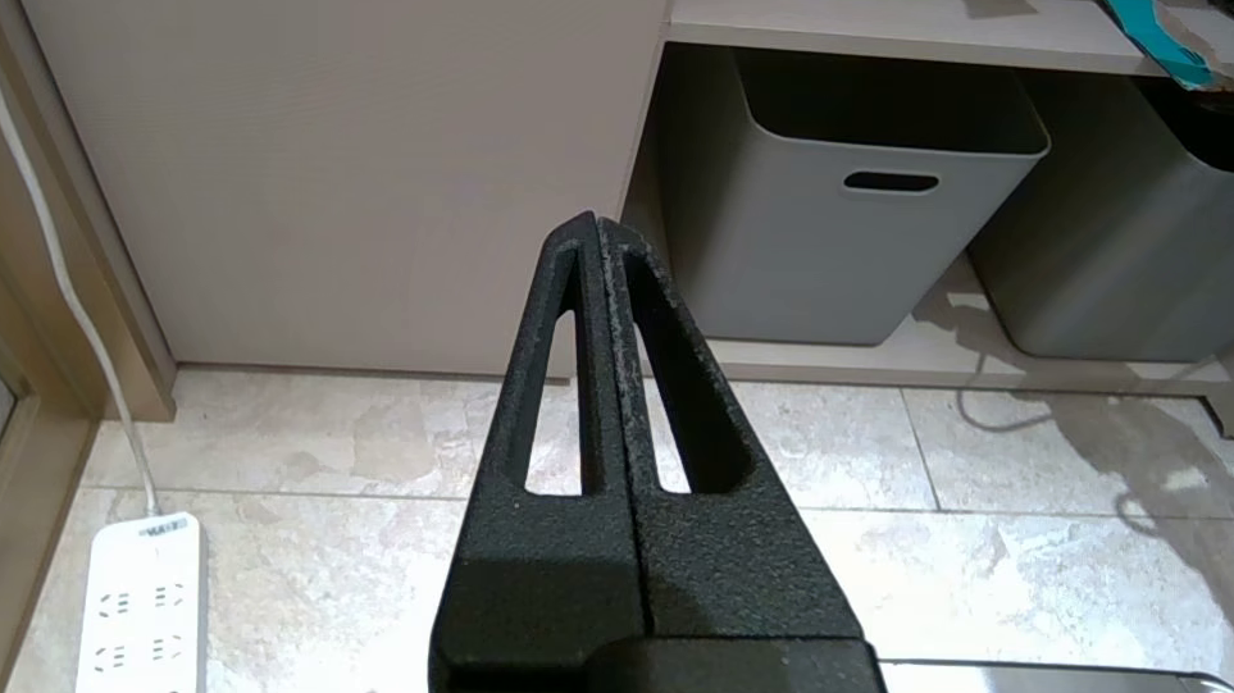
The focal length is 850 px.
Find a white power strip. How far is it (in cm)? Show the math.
Location: (145, 583)
Endpoints: (85, 607), (204, 612)
Span in pixels = sqrt((204 - 85)^2 + (612 - 607)^2) = 119 px
Real span ≈ 10.2 cm
Distance = focal length * real span / span in pixels = 850 * 10.2 / 119 = 72.9 cm
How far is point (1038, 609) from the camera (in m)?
0.79
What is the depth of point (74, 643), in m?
0.72
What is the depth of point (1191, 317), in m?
0.84
